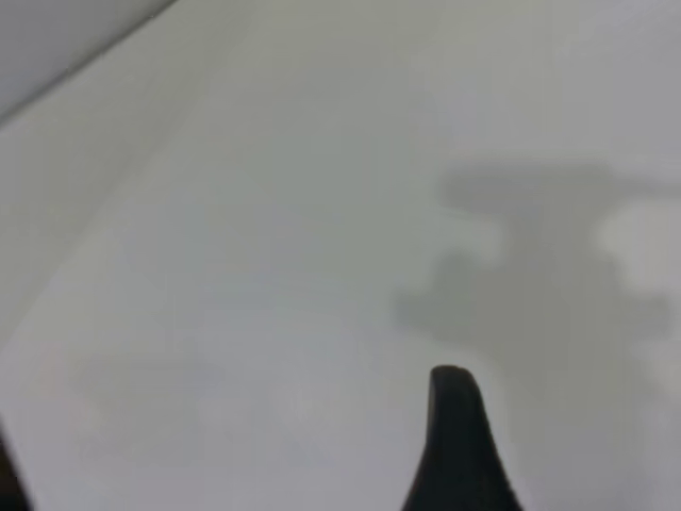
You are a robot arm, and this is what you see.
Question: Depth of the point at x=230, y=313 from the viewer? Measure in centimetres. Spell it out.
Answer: forty-four centimetres

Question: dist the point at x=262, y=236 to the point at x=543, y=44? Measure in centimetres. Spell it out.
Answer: twenty centimetres

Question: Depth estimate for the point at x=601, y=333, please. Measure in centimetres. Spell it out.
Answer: thirty-seven centimetres

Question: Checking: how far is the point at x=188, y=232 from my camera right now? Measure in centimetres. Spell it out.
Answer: forty-four centimetres

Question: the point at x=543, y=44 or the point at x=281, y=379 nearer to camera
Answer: the point at x=543, y=44

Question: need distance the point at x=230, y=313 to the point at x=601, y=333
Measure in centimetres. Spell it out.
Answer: twenty-three centimetres

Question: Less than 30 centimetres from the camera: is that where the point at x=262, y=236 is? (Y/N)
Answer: N

